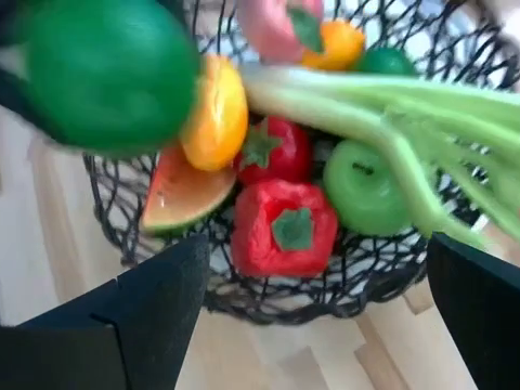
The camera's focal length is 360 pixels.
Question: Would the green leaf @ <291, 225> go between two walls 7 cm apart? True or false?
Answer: True

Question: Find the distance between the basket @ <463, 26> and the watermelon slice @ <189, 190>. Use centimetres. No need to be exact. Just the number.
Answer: 33

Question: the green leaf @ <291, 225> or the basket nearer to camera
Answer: green leaf

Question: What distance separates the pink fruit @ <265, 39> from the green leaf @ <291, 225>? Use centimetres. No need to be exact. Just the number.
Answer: 16

